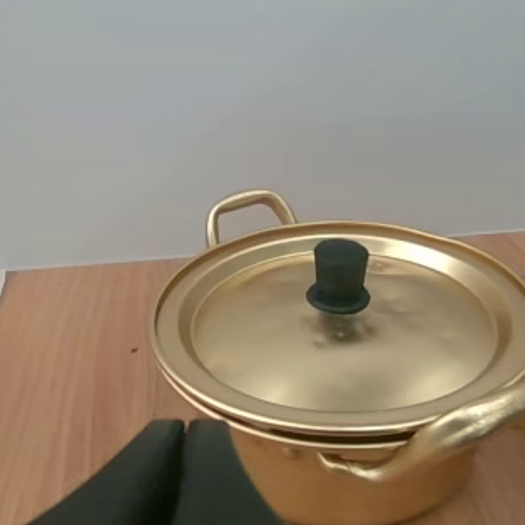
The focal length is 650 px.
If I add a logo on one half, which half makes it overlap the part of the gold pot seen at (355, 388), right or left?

Right

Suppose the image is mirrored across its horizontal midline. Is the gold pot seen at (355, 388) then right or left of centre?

Right

